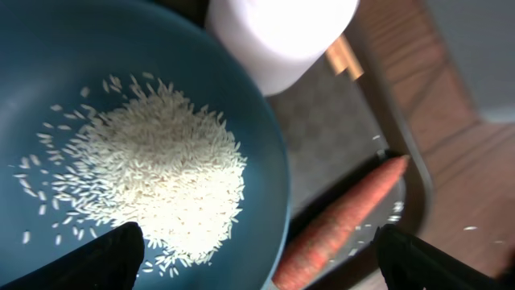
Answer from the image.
Distance of the orange carrot at (x=314, y=248) from the gripper fingertips?
(A) 3.7 inches (B) 5.8 inches (C) 9.1 inches (D) 14.4 inches
A
